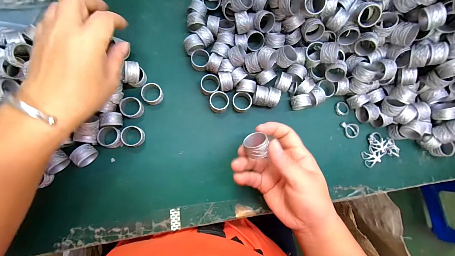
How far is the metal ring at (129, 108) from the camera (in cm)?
30.1
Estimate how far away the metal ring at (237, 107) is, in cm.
31.7
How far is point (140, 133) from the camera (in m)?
0.287
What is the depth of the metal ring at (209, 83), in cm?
31.6
